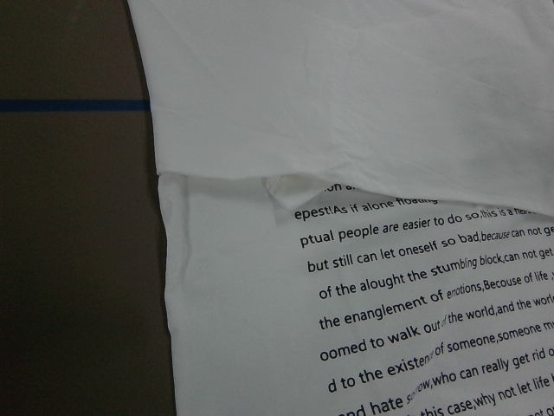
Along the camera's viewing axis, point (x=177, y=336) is 10.8 inches out.
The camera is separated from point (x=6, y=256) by 10.2 inches.
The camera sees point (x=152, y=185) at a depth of 11.8 inches.
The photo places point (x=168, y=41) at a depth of 13.5 inches.
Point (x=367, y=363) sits 12.0 inches from the camera.
